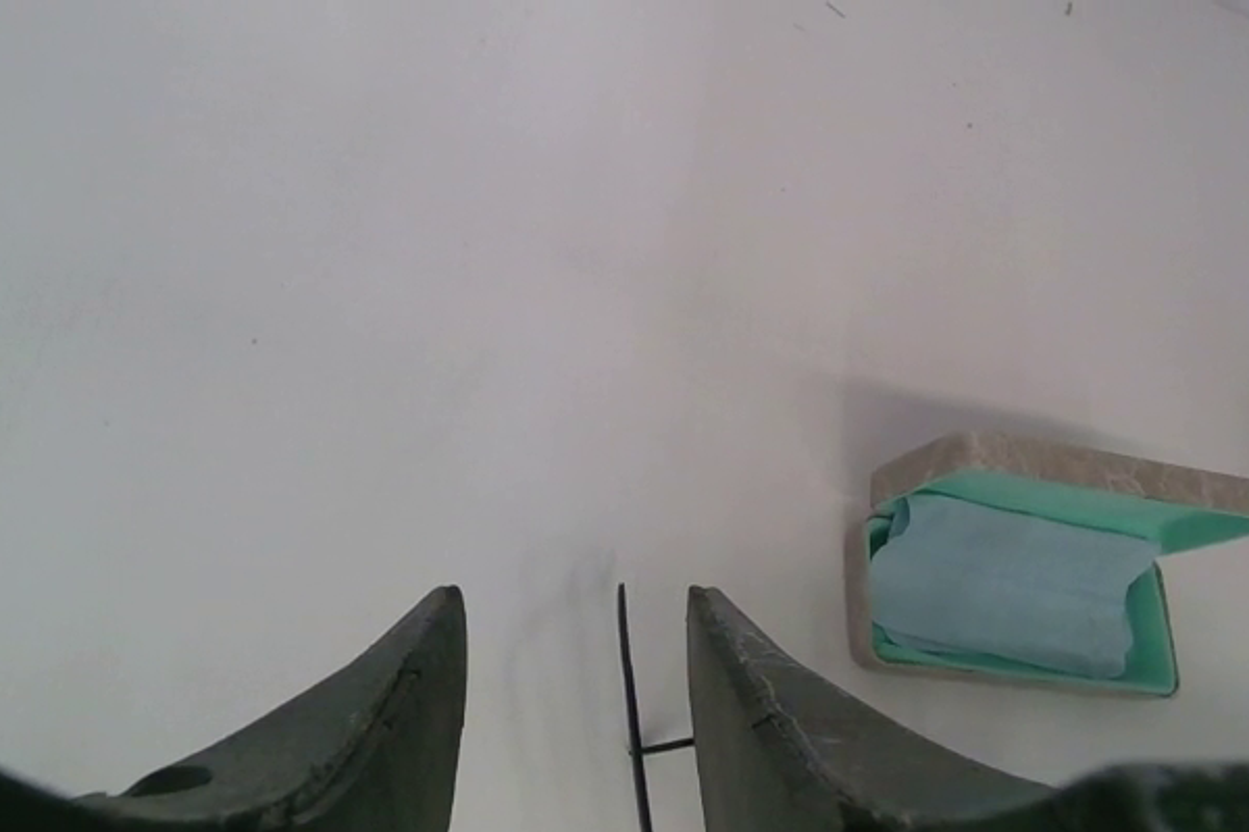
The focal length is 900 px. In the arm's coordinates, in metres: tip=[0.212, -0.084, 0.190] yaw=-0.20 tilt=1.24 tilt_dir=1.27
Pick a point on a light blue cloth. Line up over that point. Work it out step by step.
Light blue cloth: pixel (993, 581)
Where the gripper would land: (431, 725)
Gap right in the picture ≈ 0.242 m
Gap up in the picture ≈ 0.066 m
Picture right, in the arm's axes = (cos(yaw), sin(yaw)) = (cos(-0.20), sin(-0.20)) = (0.980, -0.199)
Picture up, in the arm's axes = (-sin(yaw), cos(yaw)) = (0.199, 0.980)
Move = gap right · picture right + gap up · picture up = 0.242 · (0.980, -0.199) + 0.066 · (0.199, 0.980) = (0.250, 0.017) m
New position = tip + move = (0.212, -0.084) + (0.250, 0.017) = (0.462, -0.067) m
Distance to move = √(0.250² + 0.017²) = 0.251 m
Lined up before moving (within 0.02 m)? 0.251 ≥ 0.02, so no
